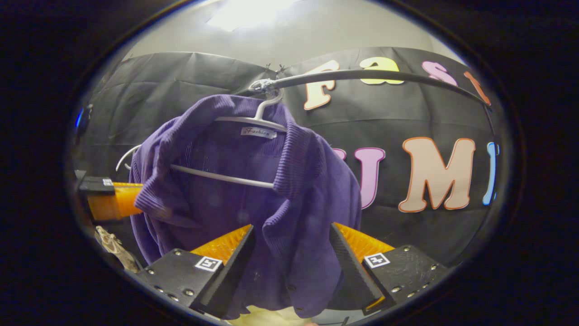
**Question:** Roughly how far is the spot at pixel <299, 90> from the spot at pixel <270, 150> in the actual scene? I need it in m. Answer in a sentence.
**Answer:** As the crow flies, the spot at pixel <299, 90> to the spot at pixel <270, 150> is 0.802 metres.

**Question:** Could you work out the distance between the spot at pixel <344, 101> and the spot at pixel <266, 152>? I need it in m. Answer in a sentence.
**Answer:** Between the spot at pixel <344, 101> and the spot at pixel <266, 152>, the distance is 0.583 metres.

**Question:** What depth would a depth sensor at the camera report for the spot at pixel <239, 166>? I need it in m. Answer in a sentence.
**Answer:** Looking through the camera, the spot at pixel <239, 166> is about 0.201 metres away.

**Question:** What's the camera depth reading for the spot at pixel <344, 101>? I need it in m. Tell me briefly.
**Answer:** The spot at pixel <344, 101> sits 0.595 metres from the camera.

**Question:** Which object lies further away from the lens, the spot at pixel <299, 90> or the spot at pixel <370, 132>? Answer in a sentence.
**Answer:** Measured from the camera, the farther of the spot at pixel <299, 90> and the spot at pixel <370, 132> is the spot at pixel <299, 90>.

